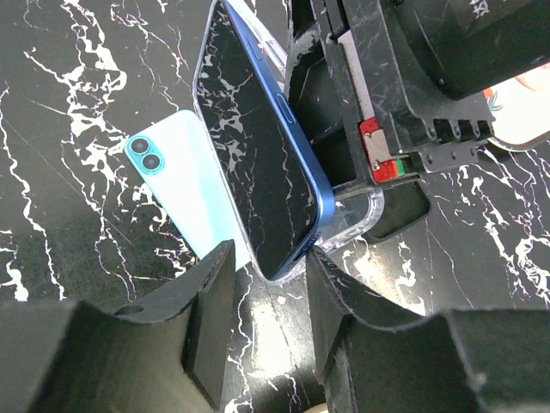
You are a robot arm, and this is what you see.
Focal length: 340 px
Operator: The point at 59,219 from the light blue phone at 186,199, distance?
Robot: approx. 101 mm
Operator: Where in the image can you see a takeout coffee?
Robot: I don't see the takeout coffee anywhere in the frame.
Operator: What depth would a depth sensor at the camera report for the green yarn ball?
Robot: I don't see a green yarn ball.
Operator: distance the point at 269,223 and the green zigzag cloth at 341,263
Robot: I can't answer that: there isn't a green zigzag cloth in the photo.
